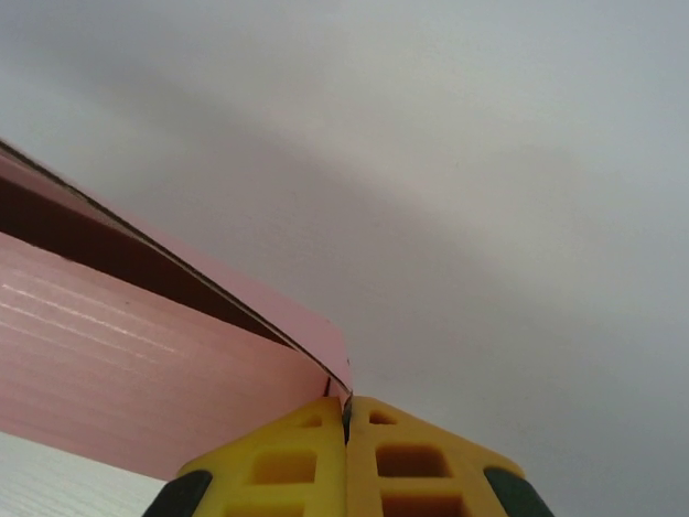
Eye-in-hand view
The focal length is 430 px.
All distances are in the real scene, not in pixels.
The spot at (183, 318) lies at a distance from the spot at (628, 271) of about 24 cm.
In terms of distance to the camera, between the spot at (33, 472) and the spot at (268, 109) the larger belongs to the spot at (268, 109).
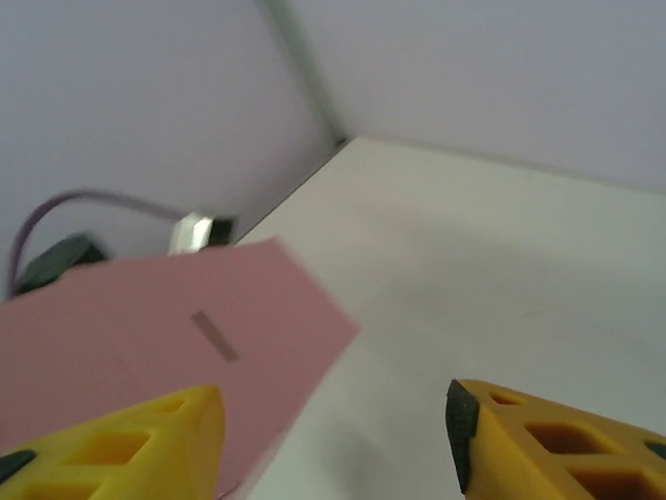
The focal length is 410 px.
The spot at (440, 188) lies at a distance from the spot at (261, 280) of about 47 cm.
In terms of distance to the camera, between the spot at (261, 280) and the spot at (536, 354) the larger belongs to the spot at (536, 354).
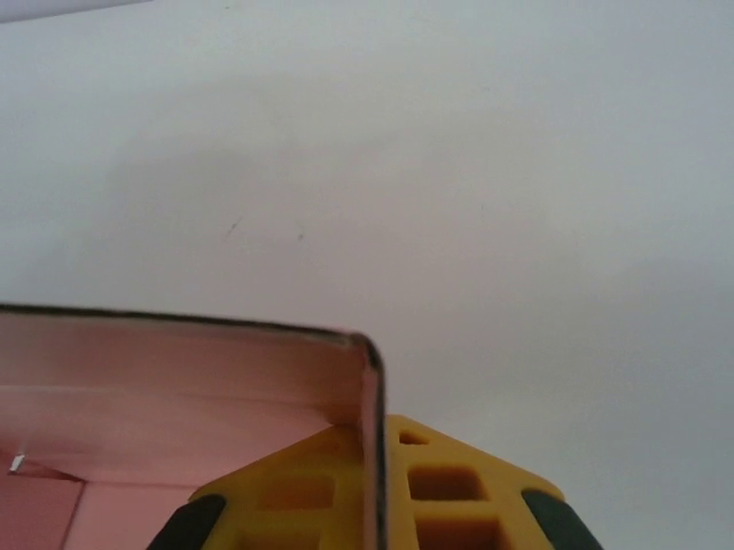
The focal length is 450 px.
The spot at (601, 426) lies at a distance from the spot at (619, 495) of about 3 cm.
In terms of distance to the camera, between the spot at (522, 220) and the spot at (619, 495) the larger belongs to the spot at (522, 220).
